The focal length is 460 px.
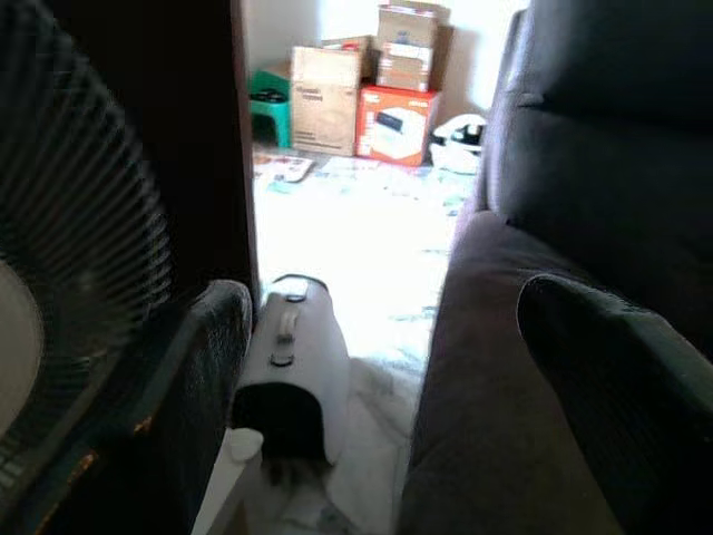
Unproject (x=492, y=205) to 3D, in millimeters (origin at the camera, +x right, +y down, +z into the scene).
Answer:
(223, -107, 773)

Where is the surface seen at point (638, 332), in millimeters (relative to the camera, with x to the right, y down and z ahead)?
(43, 10, 70)

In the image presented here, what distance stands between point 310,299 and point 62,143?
33.35 inches

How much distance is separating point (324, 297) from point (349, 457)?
1.216ft

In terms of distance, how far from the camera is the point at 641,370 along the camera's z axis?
0.066 meters

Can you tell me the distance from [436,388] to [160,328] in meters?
0.387

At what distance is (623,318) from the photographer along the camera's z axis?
0.240 ft

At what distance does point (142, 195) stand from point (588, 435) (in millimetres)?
280

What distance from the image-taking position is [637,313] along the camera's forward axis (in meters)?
0.075

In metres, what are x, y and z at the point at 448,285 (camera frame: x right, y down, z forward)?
(0.118, 0.024, 0.620)

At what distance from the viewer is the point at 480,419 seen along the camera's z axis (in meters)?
0.377

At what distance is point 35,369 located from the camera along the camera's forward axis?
201mm

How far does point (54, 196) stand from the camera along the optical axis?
245mm

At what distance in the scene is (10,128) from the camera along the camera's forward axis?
22.7cm

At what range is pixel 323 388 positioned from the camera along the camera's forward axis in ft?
2.869

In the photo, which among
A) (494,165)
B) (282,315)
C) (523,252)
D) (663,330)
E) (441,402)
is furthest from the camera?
(282,315)

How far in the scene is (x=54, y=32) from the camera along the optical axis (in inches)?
9.03

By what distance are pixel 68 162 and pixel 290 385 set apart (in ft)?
2.212

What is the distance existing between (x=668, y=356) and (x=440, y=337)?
1.485 ft

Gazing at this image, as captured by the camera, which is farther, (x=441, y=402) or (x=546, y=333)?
(x=441, y=402)

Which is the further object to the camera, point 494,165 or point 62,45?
point 494,165

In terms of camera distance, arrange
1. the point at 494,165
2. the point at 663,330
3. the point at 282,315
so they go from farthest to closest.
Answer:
1. the point at 282,315
2. the point at 494,165
3. the point at 663,330

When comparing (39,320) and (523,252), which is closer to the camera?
(39,320)
